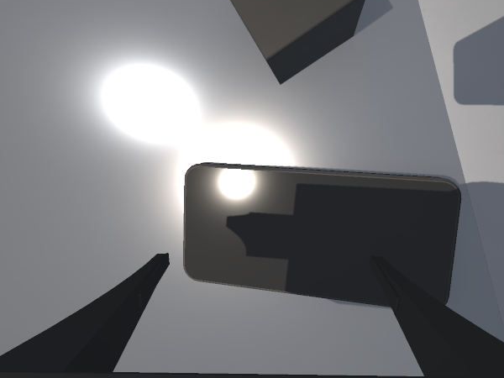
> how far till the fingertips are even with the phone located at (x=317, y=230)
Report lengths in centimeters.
3.7 centimeters
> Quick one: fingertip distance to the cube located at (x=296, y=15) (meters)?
0.099 meters
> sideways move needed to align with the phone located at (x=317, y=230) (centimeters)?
Right by 2.7 centimeters
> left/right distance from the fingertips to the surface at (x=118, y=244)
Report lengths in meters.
Left by 0.100 meters
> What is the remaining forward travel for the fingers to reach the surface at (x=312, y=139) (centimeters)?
5.4 centimeters
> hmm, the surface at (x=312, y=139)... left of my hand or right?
Right
